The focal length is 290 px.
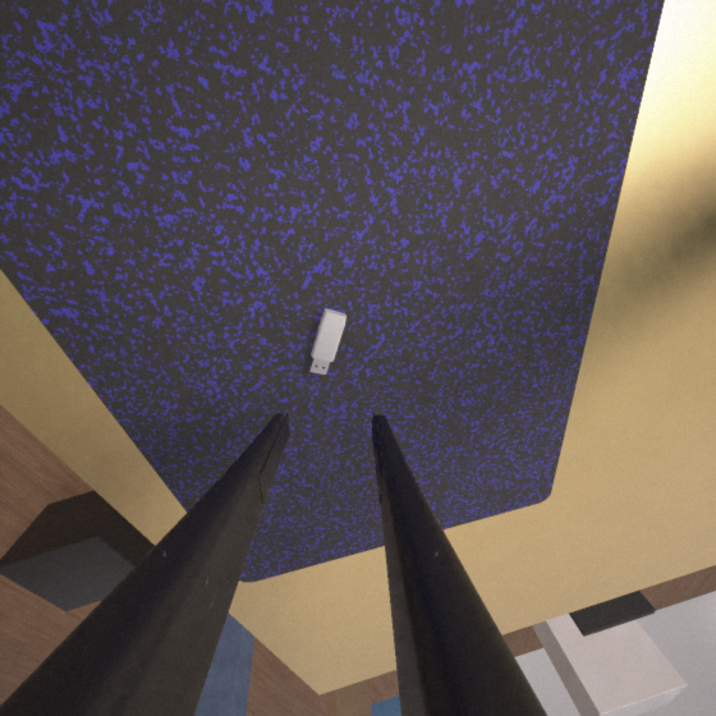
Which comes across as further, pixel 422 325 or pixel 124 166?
pixel 422 325

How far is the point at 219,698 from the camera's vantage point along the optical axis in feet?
3.780

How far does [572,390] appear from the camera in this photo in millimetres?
267

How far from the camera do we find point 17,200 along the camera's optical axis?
144 mm

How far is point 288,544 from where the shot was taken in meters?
0.305

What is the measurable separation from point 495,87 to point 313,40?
0.095 meters

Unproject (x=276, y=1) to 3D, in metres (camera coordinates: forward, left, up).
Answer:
(0.127, 0.036, 0.156)

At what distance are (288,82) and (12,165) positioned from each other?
0.137 meters

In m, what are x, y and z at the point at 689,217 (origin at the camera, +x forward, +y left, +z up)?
(0.208, -0.238, 0.100)

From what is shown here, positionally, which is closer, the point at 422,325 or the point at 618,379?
the point at 422,325

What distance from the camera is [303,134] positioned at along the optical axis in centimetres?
15.0

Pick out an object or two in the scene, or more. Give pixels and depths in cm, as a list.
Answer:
- USB stick (326, 340): 19.7 cm

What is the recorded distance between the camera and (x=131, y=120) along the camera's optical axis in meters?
0.137

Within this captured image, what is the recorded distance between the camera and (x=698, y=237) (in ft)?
0.709

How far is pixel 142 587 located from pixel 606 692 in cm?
271.8

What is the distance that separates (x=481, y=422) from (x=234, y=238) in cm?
24.7

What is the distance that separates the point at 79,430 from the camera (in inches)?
8.17

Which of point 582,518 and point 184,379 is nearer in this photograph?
point 184,379
